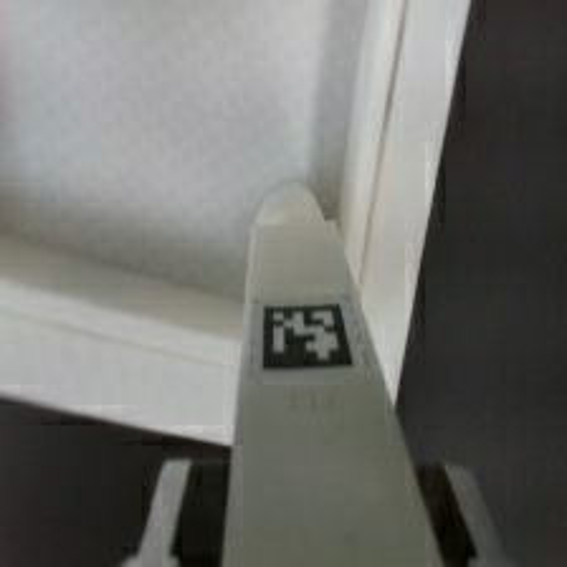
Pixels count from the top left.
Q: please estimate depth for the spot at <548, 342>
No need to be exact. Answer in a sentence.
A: The spot at <548, 342> has a depth from the camera of 20 cm.
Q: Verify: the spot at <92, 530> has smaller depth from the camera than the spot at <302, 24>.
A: Nope.
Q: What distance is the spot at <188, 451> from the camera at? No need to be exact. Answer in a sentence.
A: The spot at <188, 451> appears at a camera distance of 19 cm.
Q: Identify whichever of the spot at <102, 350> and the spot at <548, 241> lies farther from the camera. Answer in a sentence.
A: Checking the spot at <102, 350> against the spot at <548, 241>, the farther from the camera turns out to be the spot at <548, 241>.
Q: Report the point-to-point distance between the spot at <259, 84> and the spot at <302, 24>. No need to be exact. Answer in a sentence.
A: From the spot at <259, 84> to the spot at <302, 24> it is 2 cm.
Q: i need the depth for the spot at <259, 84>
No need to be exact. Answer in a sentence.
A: The depth at the spot at <259, 84> is 17 cm.
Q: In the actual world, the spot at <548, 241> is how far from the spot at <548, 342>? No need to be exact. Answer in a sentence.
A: Taking depth into account, the spot at <548, 241> and the spot at <548, 342> are 3 cm apart.
